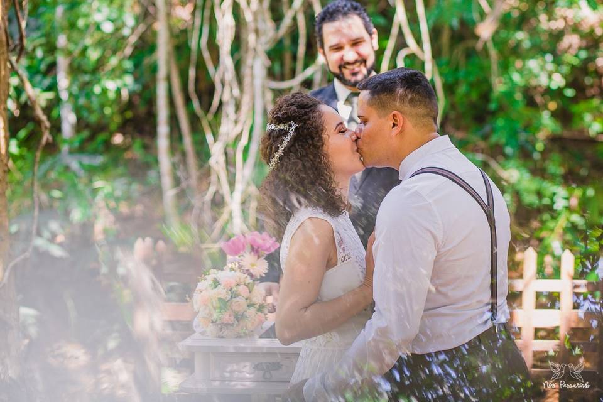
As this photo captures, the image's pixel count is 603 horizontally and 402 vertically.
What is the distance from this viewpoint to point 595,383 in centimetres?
298

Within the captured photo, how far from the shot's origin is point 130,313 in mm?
4500

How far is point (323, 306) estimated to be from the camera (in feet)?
5.98

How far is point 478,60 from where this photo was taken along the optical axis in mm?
7066

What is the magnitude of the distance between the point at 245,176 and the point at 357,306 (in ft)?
11.4

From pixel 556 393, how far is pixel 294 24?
529cm

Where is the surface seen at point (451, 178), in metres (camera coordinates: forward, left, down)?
(1.70, -0.42, -0.06)

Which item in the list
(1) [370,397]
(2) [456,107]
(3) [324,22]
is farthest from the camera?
(2) [456,107]

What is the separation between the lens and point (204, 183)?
24.2ft

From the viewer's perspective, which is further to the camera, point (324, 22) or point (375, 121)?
point (324, 22)

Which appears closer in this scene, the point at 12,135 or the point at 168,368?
the point at 168,368

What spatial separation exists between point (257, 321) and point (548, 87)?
6145mm

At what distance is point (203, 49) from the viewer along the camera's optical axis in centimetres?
558

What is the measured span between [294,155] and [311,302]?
486 millimetres

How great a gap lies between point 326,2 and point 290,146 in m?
4.86

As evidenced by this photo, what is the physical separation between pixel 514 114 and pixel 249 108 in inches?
124

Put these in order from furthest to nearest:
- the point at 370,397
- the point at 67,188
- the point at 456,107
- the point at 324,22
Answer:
the point at 456,107, the point at 67,188, the point at 324,22, the point at 370,397

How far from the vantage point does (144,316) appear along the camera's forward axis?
364 cm

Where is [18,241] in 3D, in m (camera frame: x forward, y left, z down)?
(5.70, 2.63, 0.38)

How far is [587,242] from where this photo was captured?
321cm

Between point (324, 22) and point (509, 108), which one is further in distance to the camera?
point (509, 108)

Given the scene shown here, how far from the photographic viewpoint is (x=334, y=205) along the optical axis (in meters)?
1.96

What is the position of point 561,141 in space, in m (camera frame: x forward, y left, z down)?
(7.82, -3.31, -0.76)
